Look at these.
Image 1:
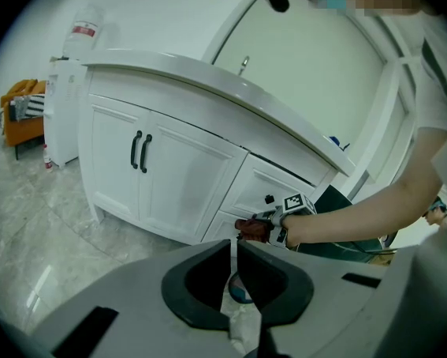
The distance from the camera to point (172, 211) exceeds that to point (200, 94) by 160 mm.
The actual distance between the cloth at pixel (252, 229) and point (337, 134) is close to 989 mm.
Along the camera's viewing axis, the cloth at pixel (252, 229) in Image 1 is 372 mm out.
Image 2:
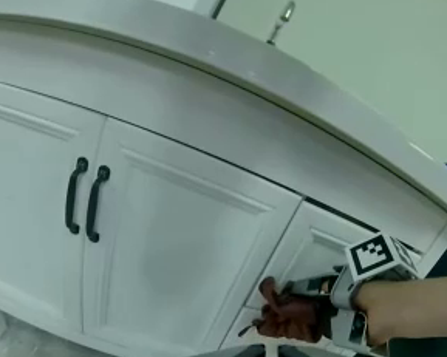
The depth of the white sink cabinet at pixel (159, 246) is 342 mm.
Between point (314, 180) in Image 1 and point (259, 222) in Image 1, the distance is 241 mm.
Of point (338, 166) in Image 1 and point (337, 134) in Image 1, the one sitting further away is point (337, 134) in Image 1.
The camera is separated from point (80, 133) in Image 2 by 306 mm.
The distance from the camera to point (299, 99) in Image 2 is 243 mm.
